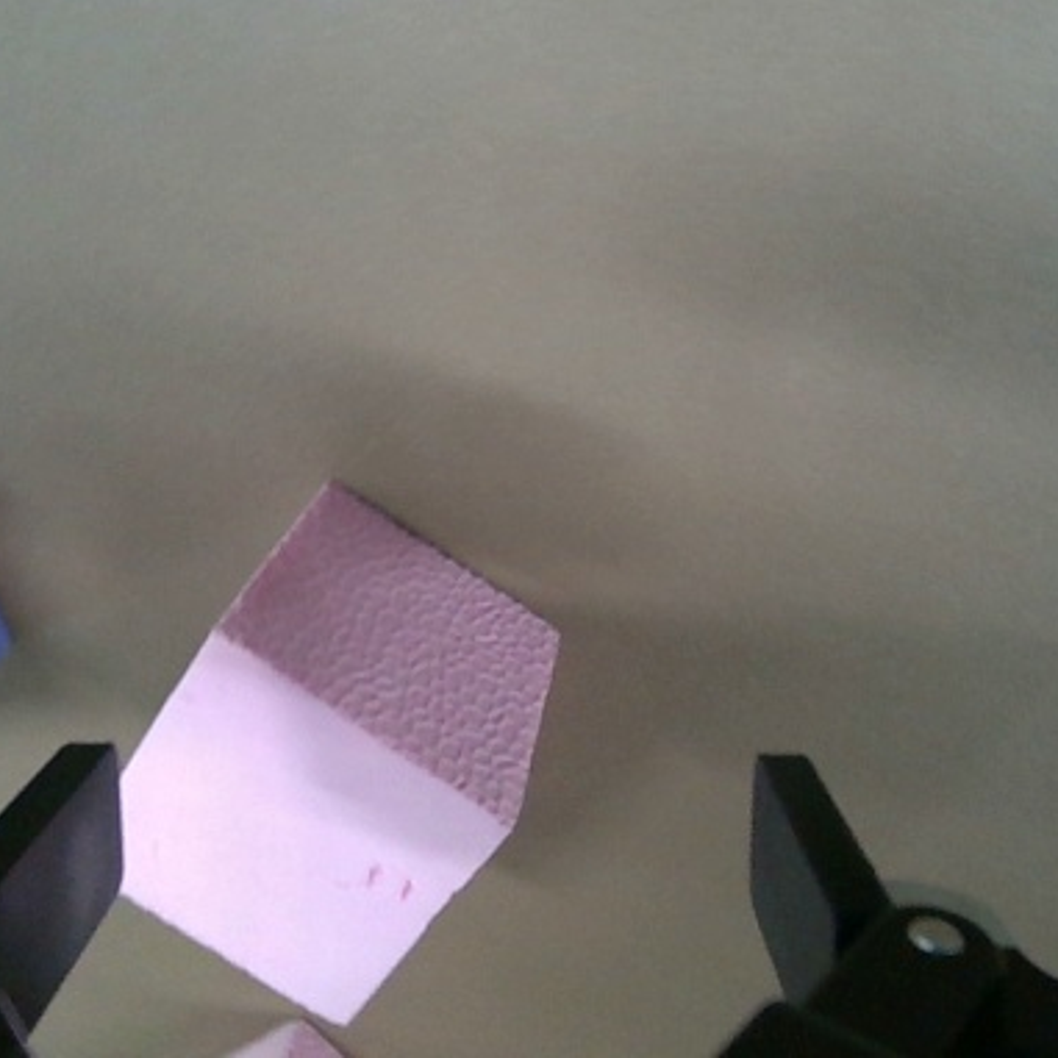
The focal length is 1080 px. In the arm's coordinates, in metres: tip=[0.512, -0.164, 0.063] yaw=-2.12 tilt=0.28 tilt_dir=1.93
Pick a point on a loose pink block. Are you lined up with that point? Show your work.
Loose pink block: pixel (345, 795)
Going straight down, the gripper lands at: (474, 707)
Offset right in the image ~ -0.019 m
Offset up in the image ~ -0.008 m
Image right, in the arm's axes = (cos(yaw), sin(yaw)) = (cos(-2.12), sin(-2.12)) = (-0.522, -0.853)
Image up, in the arm's axes = (-sin(yaw), cos(yaw)) = (0.853, -0.522)
Move = offset right * image right + offset up * image up = -0.019 * (-0.522, -0.853) + (-0.008) * (0.853, -0.522) = (0.003, 0.020) m
Target = tip + move = (0.512, -0.164) + (0.003, 0.020) = (0.515, -0.144) m
Distance to move = sqrt(0.003**2 + 0.020**2) = 0.02022 m
Lined up (within 0.02 m)? 0.02022 >= 0.02, so no
